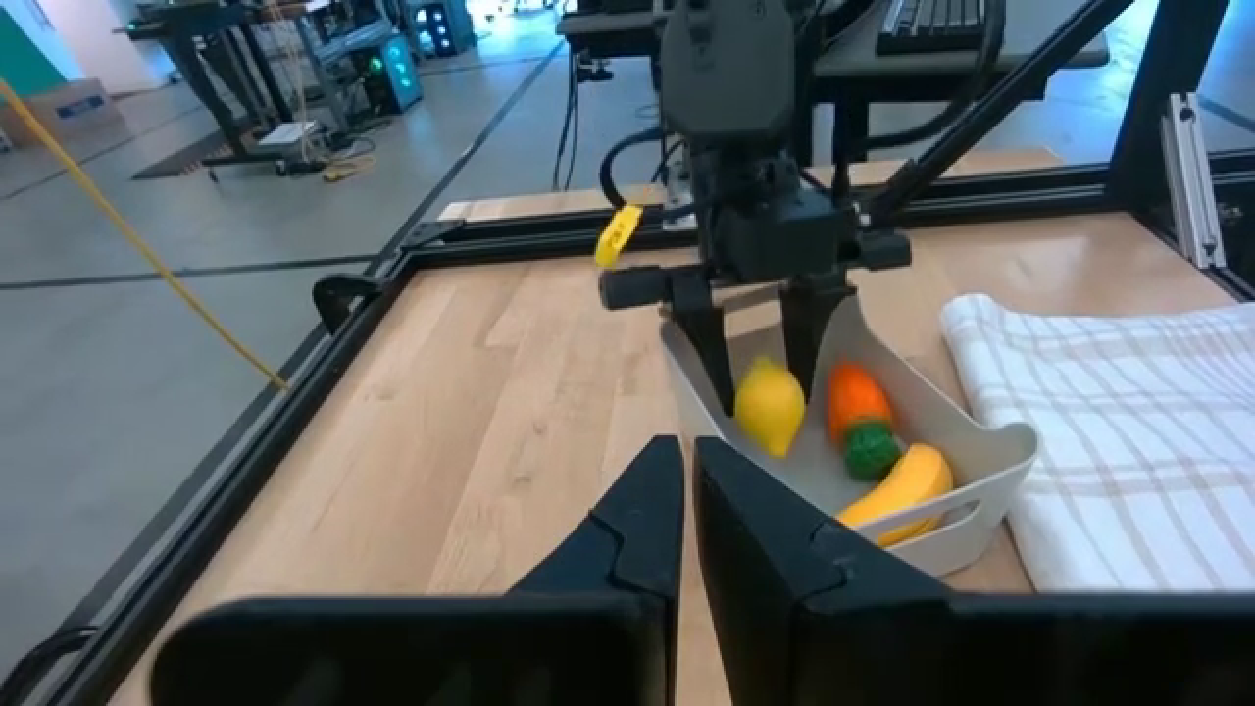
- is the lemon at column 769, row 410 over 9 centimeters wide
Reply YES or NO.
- NO
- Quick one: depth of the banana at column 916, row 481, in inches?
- About 13.2 inches.
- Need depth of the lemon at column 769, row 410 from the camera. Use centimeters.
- 37.2 centimeters.
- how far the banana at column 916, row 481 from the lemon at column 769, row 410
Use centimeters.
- approx 8.7 centimeters
